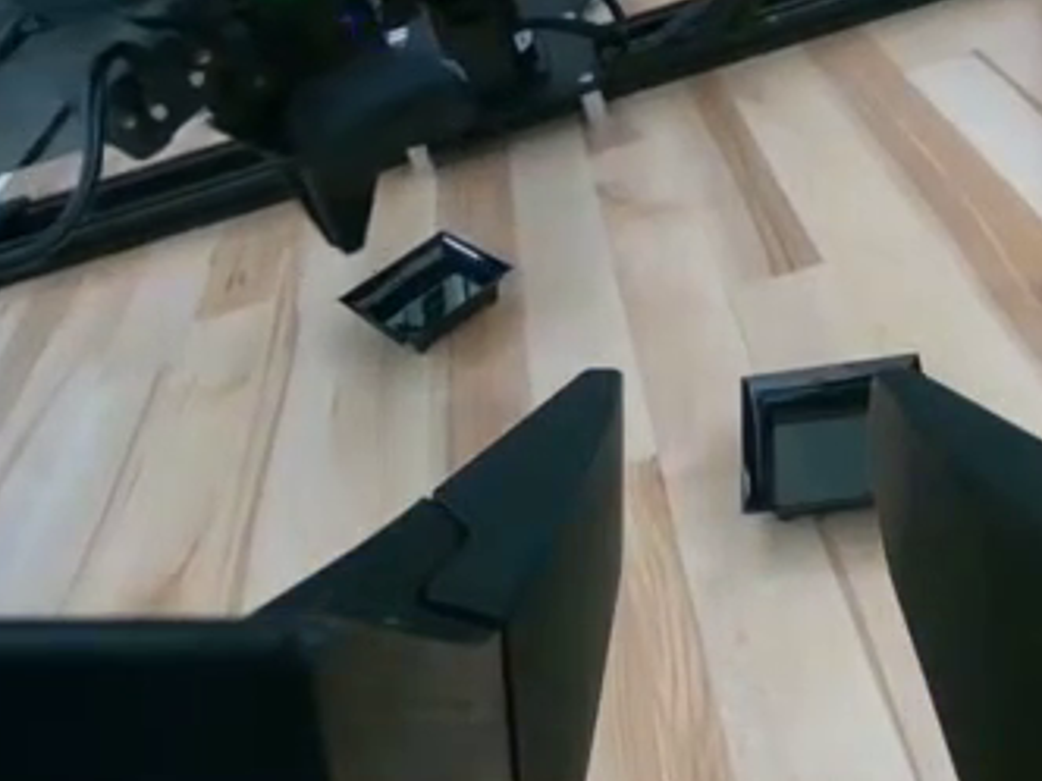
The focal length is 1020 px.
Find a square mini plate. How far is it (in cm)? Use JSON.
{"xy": [418, 299], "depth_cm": 46.9}
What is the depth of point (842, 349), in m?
0.387
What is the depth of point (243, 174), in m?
0.622
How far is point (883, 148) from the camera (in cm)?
49.5
